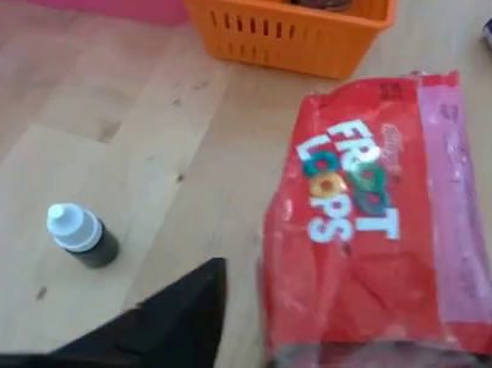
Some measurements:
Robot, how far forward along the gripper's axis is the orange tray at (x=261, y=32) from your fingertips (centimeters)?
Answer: approximately 13.1 centimeters
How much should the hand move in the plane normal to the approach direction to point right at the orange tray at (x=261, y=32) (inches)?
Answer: left by 0.9 inches / up by 2.7 inches
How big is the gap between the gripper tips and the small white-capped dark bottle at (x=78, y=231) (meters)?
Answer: approximately 0.105 meters
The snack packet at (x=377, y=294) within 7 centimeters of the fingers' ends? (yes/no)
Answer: yes
